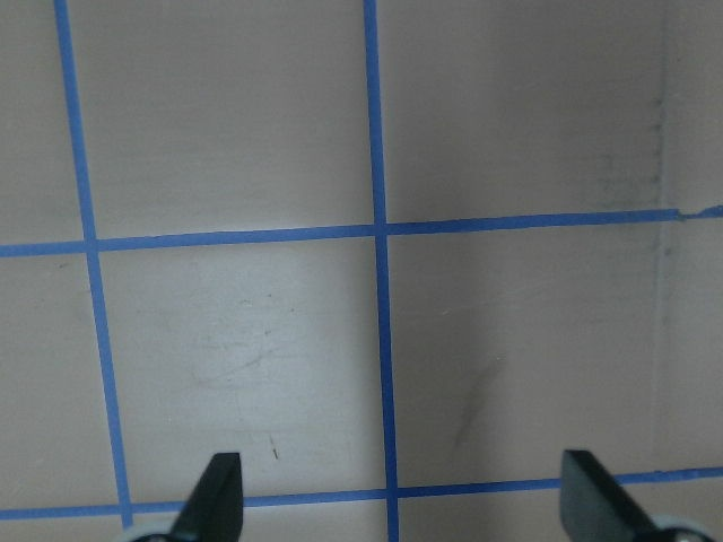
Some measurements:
From the look of it, point column 391, row 64 is 419 mm from the camera.
Point column 482, row 139 and point column 391, row 64 are 96 mm apart.
Looking through the camera, point column 577, row 328 is about 456 mm away.
The distance of point column 85, row 341 from point column 132, row 401 is about 66 mm.
As the crow flies, point column 577, row 328 to point column 686, row 367 is 107 mm.
